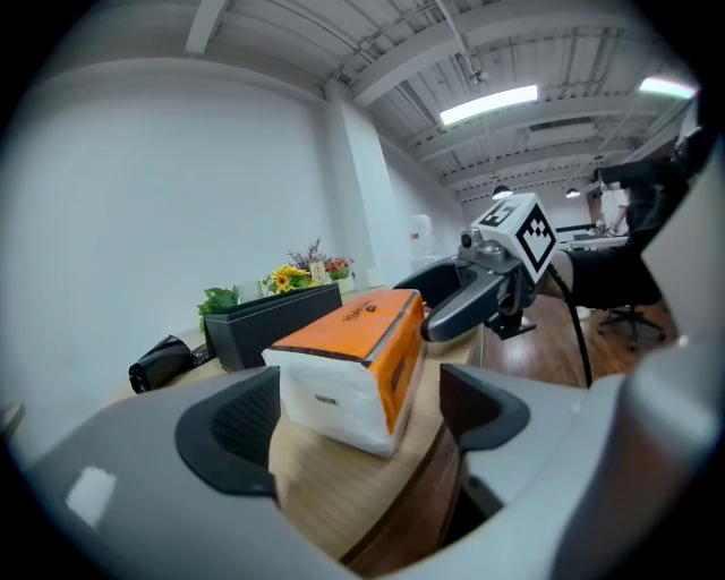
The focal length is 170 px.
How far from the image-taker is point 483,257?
0.171 m

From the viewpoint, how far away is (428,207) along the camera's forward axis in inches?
122.02

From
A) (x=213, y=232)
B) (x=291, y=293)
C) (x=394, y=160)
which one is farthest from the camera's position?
(x=394, y=160)

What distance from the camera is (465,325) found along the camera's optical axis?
0.435 ft

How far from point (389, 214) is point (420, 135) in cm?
241.7

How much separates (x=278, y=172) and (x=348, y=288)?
98.8 cm

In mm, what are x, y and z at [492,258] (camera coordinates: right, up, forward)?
(140, 30, 158)

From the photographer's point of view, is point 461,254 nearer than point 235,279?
Yes

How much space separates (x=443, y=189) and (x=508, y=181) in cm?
275.1

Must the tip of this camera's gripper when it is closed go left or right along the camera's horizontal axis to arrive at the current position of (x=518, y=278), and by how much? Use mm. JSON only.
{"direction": "right", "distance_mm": 147}

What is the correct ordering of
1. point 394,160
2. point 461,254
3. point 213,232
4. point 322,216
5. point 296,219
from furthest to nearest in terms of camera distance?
point 394,160 > point 322,216 > point 296,219 > point 213,232 > point 461,254

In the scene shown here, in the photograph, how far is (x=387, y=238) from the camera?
143.7 centimetres

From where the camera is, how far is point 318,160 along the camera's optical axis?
125.9cm

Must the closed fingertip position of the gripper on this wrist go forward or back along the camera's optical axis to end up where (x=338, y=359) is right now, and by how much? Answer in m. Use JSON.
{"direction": "back", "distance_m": 0.019}

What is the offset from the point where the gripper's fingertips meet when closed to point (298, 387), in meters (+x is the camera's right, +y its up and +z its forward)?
(-0.052, -0.016, -0.007)

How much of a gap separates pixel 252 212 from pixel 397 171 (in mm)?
2273

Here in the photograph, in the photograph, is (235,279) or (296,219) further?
(296,219)

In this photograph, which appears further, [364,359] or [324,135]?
[324,135]

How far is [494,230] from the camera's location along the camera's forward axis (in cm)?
15.1

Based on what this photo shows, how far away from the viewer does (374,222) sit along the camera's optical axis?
1.322 m

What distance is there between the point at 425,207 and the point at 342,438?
3.497 metres

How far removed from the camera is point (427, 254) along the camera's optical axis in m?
1.743

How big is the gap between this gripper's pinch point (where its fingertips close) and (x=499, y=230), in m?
0.178

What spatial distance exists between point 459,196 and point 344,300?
6323 millimetres

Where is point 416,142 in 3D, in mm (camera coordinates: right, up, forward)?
(1020, 2744, 2578)

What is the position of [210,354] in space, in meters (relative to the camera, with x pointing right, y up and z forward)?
(-0.296, -0.131, 0.254)

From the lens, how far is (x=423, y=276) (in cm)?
21.9
